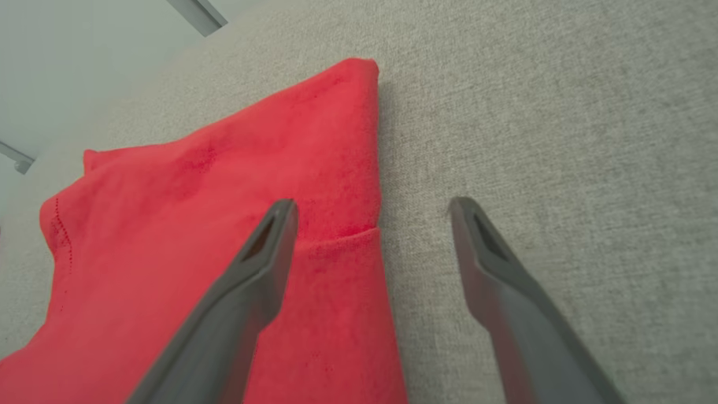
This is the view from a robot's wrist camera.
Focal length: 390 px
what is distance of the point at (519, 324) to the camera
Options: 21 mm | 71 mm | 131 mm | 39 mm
71 mm
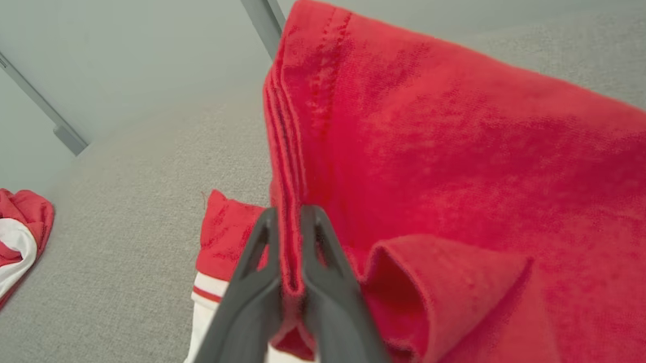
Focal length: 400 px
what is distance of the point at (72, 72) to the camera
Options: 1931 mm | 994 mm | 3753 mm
994 mm
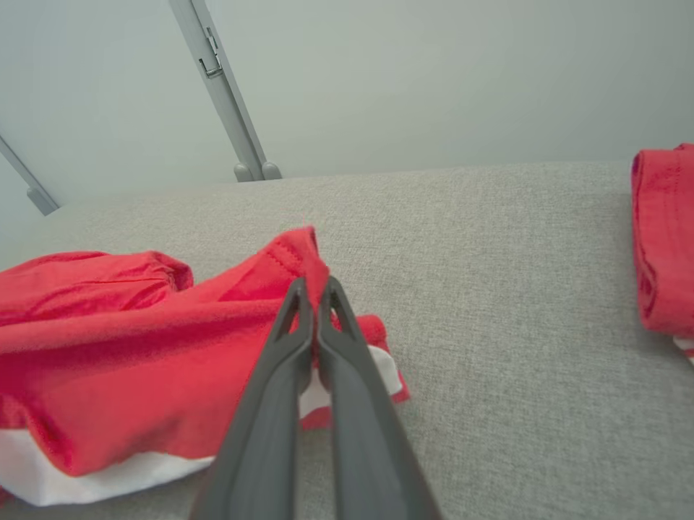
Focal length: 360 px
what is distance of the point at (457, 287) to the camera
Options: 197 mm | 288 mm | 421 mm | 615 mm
197 mm
